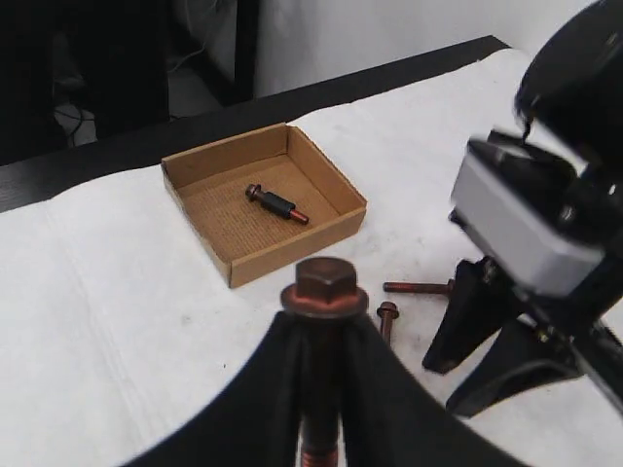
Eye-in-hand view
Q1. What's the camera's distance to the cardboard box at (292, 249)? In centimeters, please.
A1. 45.2 cm.

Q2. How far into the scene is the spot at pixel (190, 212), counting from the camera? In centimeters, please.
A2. Around 49.8 cm.

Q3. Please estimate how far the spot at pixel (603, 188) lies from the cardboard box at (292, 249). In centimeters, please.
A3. 27.7 cm

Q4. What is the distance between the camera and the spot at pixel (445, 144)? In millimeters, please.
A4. The depth is 638 mm.

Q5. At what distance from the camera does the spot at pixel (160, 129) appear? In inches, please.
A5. Depth: 23.3 in.

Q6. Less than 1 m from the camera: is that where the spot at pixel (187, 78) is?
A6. nope

